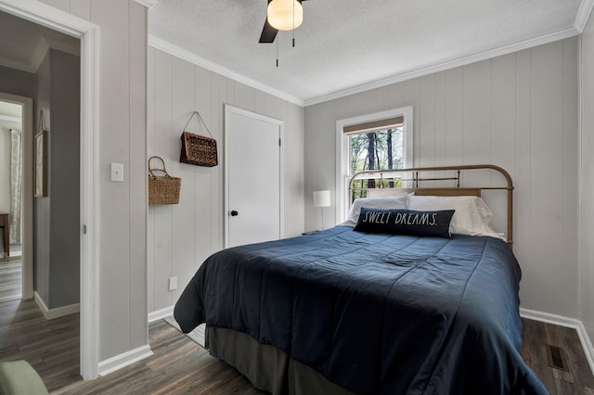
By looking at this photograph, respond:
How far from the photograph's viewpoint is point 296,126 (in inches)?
169

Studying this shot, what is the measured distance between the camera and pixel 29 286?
122 inches

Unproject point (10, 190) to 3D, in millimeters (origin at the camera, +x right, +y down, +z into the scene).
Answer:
(-5212, -127, 5211)

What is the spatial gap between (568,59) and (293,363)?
3.32m

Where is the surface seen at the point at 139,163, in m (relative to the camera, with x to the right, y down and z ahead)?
(-1.13, -0.24, 2.05)

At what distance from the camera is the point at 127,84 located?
6.51 feet

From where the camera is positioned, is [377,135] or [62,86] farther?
[377,135]

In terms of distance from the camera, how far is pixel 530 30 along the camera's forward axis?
2.49 meters

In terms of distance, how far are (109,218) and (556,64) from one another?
3.84m

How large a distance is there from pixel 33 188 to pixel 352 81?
12.5ft

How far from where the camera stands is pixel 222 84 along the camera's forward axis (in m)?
3.25

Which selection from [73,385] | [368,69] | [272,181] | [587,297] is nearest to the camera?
[73,385]

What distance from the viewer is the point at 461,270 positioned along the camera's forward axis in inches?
56.7

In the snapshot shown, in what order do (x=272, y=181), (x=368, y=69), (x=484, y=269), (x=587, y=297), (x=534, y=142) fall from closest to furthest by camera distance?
(x=484, y=269)
(x=587, y=297)
(x=534, y=142)
(x=368, y=69)
(x=272, y=181)

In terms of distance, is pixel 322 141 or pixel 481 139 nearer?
pixel 481 139

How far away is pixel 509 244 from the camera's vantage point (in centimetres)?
269

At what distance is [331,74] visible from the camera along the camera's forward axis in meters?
3.40

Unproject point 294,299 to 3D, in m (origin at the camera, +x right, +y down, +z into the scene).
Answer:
(-0.01, 0.51, 1.45)

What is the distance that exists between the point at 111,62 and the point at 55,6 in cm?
37

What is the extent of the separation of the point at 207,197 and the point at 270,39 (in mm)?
1729

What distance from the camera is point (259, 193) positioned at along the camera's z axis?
3689mm

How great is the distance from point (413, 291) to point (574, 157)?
95.3 inches
